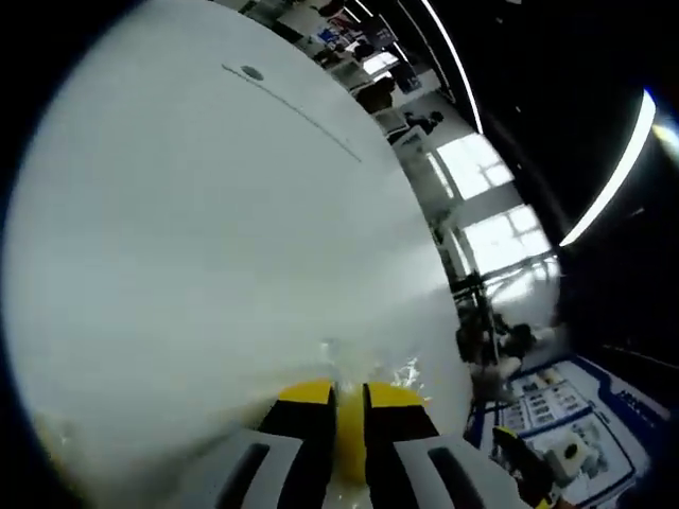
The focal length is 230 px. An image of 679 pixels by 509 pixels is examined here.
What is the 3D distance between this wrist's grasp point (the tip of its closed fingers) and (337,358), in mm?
31

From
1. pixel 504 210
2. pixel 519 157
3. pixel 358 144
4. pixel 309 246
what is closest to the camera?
pixel 309 246

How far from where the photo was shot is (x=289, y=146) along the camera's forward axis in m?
0.20

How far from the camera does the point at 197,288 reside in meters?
0.09

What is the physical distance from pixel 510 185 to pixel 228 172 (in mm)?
5245

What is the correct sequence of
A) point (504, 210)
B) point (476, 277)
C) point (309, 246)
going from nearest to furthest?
point (309, 246), point (476, 277), point (504, 210)

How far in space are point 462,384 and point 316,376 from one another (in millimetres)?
469

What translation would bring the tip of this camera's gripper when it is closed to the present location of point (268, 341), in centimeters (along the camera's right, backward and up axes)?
(-4.2, 1.1, 1.5)

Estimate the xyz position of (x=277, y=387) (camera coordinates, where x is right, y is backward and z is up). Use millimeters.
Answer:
(-39, -106, -59)

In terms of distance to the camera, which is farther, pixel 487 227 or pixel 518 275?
pixel 487 227

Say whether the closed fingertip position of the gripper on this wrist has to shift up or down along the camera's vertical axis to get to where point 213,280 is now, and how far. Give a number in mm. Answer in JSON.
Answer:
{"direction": "up", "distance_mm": 49}

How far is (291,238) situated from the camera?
0.16 meters

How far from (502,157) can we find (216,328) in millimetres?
5544

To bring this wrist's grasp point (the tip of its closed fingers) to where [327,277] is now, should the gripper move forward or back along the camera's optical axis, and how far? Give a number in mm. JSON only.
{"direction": "forward", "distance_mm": 53}

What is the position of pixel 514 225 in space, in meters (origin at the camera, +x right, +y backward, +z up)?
(3.298, -3.585, 1.048)

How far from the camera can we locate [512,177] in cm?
352.8

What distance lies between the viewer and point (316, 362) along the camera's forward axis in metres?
0.14

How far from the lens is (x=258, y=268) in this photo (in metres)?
0.12

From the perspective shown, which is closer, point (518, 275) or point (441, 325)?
point (441, 325)

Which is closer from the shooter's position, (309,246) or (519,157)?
(309,246)

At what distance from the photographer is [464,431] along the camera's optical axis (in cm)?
37.4

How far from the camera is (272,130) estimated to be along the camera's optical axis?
0.596ft

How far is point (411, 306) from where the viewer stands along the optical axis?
12.18 inches

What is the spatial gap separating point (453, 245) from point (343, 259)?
1.98 metres

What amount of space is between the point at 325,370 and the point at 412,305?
0.672ft

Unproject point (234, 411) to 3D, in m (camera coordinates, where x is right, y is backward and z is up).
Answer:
(-0.054, -0.081, -0.063)

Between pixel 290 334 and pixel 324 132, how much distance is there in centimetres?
30.2
